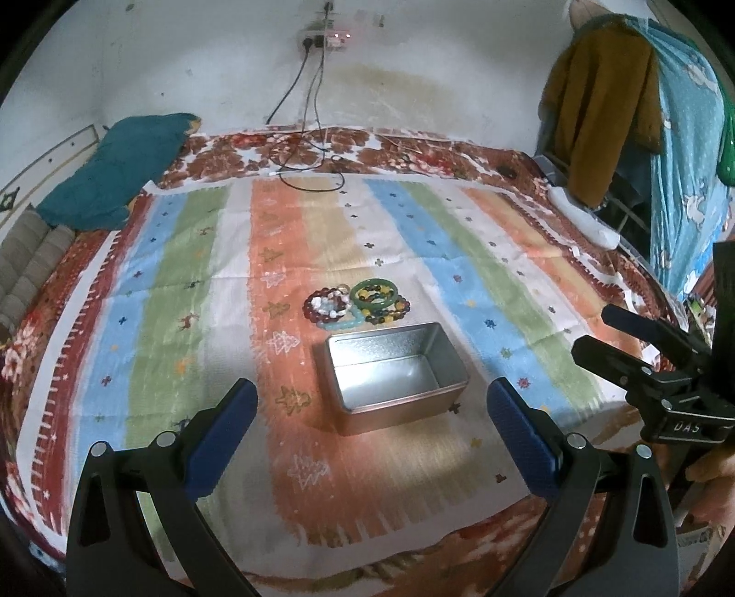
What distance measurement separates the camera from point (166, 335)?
1.062 feet

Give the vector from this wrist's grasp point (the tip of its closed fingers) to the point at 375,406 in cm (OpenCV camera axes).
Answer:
(0.3, 6.3, 12.3)

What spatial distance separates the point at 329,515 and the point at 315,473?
48 millimetres

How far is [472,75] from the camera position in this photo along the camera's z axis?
34.85 inches

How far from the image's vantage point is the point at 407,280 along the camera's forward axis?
489mm

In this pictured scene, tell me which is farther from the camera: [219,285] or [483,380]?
[219,285]

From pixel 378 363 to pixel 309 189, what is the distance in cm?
52.1

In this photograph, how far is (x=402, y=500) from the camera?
23.3cm

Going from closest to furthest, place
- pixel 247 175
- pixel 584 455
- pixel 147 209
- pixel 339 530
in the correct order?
pixel 584 455
pixel 339 530
pixel 147 209
pixel 247 175

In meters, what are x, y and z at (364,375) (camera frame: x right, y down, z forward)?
(-0.010, 0.090, 0.346)

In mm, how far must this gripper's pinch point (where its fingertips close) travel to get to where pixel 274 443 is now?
199

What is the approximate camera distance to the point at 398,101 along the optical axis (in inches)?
37.00

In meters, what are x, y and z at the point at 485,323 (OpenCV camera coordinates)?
(0.190, 0.034, 0.448)

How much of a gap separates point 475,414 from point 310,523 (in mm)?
234

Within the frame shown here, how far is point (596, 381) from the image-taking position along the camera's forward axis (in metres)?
0.372

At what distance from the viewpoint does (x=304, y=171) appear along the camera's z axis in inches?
29.87

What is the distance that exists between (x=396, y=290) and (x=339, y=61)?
944 mm

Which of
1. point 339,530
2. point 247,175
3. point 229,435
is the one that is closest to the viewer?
point 229,435

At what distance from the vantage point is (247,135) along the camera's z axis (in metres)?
0.845

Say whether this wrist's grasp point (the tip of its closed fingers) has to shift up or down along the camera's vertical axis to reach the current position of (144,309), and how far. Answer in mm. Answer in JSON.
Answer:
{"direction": "up", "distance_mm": 25}

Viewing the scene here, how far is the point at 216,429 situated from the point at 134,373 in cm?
33.3

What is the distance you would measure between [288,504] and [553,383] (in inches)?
16.13

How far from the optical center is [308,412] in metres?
0.295

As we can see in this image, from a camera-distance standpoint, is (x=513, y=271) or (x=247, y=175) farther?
(x=247, y=175)

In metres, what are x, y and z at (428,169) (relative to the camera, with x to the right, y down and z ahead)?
(0.207, -0.493, 0.945)

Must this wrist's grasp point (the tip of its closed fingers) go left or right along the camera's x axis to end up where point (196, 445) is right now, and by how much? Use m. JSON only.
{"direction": "left", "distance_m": 0.052}

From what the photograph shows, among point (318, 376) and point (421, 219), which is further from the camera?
point (421, 219)
